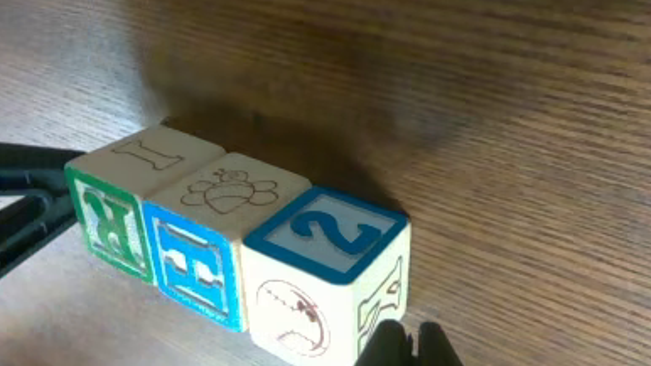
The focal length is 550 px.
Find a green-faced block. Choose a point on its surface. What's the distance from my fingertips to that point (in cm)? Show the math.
Where the fingertips would meet: at (405, 349), depth ≈ 9.5 cm
Green-faced block: at (125, 172), depth ≈ 14.0 cm
Forward = object depth - fingertip depth = 14.0 - 9.5 = 4.5 cm
Right of the fingertips ≈ -7.2 cm
Down from the fingertips ≈ -2.8 cm
Distance = √(forward² + right² + down²) = √(4.5² + (-7.2)² + (-2.8)²) = 8.9 cm
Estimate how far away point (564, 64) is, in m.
0.102
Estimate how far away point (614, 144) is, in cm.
10.3
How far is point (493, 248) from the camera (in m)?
0.125
